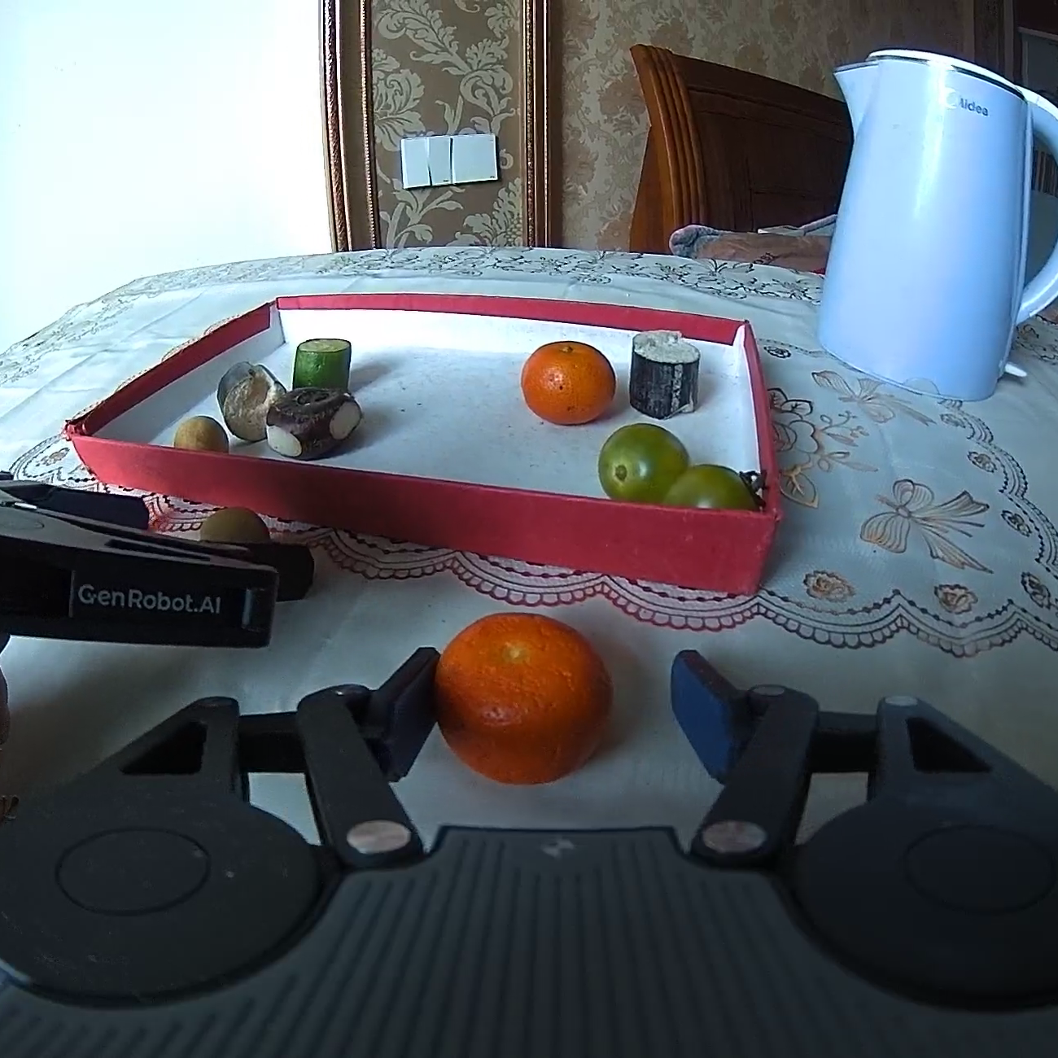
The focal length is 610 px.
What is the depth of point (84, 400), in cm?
34.1
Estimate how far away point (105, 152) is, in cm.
66.0
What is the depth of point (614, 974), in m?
0.038
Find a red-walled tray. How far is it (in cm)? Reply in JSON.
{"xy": [450, 461], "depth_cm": 25.8}
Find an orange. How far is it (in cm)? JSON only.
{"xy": [522, 688], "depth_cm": 11.6}
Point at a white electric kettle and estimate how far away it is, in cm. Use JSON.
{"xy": [929, 291], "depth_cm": 31.9}
